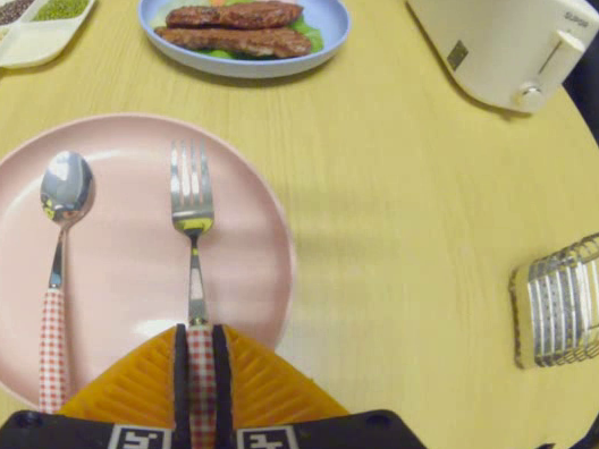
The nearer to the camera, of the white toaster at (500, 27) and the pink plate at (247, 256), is the pink plate.
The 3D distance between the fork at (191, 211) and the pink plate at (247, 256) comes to 4.6 centimetres.
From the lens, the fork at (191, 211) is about 20.7 centimetres away.
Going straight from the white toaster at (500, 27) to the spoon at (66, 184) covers 38.9 centimetres.
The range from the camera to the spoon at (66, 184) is 19.5 centimetres.
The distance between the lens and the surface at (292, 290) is 19.9 centimetres.
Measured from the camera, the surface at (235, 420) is 8.5 centimetres away.
